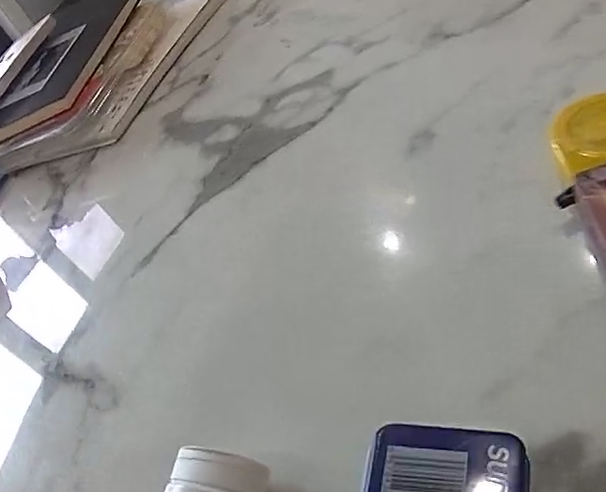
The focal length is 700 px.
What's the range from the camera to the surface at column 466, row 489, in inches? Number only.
5.5
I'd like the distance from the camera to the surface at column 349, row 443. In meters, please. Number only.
0.266
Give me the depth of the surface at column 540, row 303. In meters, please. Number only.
0.267
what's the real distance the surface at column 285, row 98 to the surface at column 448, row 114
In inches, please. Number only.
5.2
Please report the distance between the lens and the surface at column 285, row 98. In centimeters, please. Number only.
47.1
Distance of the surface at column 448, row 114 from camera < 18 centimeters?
no
